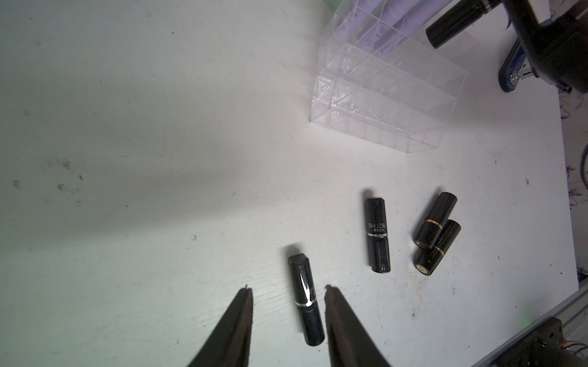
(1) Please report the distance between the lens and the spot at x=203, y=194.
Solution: The spot at x=203, y=194 sits about 7 inches away.
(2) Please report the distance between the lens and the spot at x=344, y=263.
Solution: The spot at x=344, y=263 sits about 9 inches away.
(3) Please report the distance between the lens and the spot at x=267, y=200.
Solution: The spot at x=267, y=200 sits about 8 inches away.
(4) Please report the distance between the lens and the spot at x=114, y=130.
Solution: The spot at x=114, y=130 sits about 6 inches away.
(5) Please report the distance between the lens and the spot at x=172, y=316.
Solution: The spot at x=172, y=316 sits about 6 inches away.
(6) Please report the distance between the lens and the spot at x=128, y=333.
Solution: The spot at x=128, y=333 sits about 6 inches away.
